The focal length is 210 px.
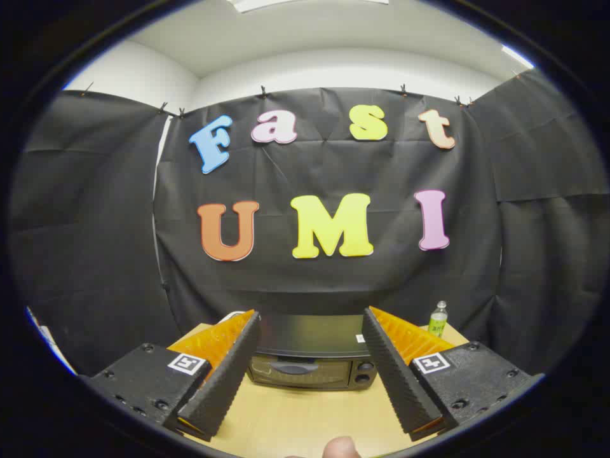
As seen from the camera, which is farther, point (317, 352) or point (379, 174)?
point (379, 174)

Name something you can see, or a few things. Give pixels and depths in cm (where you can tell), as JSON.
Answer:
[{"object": "dark toaster oven", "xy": [311, 359], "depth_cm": 37.4}, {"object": "wooden table", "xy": [295, 416]}, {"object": "small green-labelled bottle", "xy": [438, 319], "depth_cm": 50.8}]

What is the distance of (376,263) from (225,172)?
2.825 ft

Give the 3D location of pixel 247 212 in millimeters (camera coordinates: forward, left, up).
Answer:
(895, 259, 87)

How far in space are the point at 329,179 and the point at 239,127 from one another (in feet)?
2.00

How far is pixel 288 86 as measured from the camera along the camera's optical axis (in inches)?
35.99

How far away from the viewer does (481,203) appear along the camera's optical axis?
2.469 ft

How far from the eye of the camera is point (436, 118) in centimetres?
79.4

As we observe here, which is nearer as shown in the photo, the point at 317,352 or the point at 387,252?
the point at 317,352

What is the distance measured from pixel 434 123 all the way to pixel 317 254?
3.368ft

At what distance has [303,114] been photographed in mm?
900

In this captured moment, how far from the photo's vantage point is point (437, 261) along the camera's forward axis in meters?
0.79

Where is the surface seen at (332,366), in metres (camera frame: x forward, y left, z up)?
(0.362, -0.058, -0.359)

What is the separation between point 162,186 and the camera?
0.92 meters

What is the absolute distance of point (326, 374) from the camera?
36.3cm

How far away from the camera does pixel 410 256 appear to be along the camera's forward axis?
0.80 metres

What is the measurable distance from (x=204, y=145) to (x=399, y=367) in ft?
3.99

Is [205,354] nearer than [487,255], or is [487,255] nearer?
[205,354]
